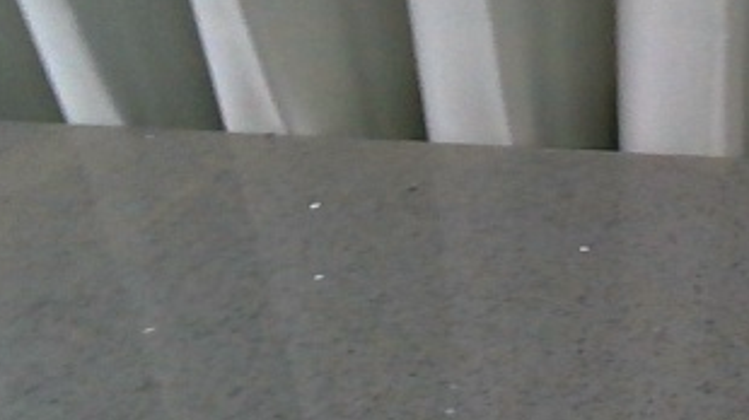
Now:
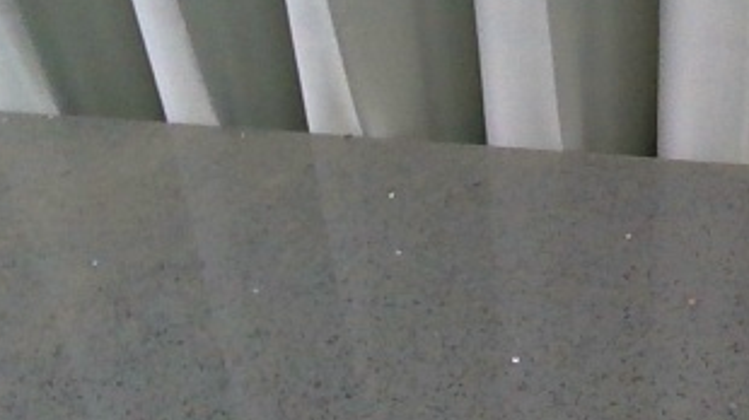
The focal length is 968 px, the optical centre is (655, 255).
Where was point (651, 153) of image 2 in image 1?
[611, 144]
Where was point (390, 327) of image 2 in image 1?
[303, 372]
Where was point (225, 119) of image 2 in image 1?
[131, 117]
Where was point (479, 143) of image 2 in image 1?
[417, 139]
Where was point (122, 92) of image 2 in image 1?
[13, 90]
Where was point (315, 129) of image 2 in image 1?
[231, 126]
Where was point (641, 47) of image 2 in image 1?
[596, 27]
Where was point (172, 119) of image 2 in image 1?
[70, 119]
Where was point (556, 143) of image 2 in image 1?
[504, 137]
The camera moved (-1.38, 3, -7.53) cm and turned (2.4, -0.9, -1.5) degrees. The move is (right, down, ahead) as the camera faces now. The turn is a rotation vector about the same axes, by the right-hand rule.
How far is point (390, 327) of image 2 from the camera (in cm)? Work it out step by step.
Match in image 1: (303, 372)
Lens distortion: small
Without the rotation = (303, 372) rotated by (-2.4, 0.9, 1.5) degrees = (315, 404)
Parallax in y = 404 - 327 = 77 px
Pixels from centre = 404 - 255 = 149 px
Depth = (focal length × move down - pixels from centre × move ahead) / parallax = (968 × 3 - 149 × (-7.53)) / 77 = (2904 - (-1121.97)) / 77 = 4025.97 / 77 = 52.3 cm
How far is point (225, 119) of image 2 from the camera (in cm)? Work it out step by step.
Match in image 1: (131, 117)
Lens distortion: small
Without the rotation = (131, 117) rotated by (-2.4, 0.9, 1.5) degrees = (156, 146)
Parallax in x = 156 - 225 = -69 px
Pixels from centre = 156 - 655 = -499 px
Depth = (focal length × move right - pixels from centre × move ahead) / parallax = (968 × (-1.38) - (-499) × (-7.53)) / (-69) = (-1335.84 - 3757.47) / (-69) = -5093.31 / (-69) = 73.8 cm
